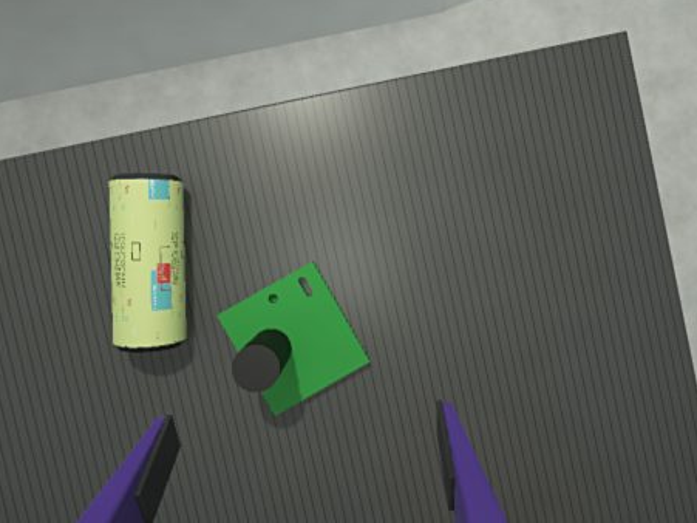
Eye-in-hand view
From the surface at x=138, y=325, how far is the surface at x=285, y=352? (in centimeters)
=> 11.0
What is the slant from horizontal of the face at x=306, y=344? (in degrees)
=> 0
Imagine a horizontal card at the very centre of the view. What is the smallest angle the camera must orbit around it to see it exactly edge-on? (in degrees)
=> 87
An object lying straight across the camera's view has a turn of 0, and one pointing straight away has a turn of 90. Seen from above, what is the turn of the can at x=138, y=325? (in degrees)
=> 89
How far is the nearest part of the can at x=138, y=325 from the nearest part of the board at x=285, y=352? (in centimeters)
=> 2.4
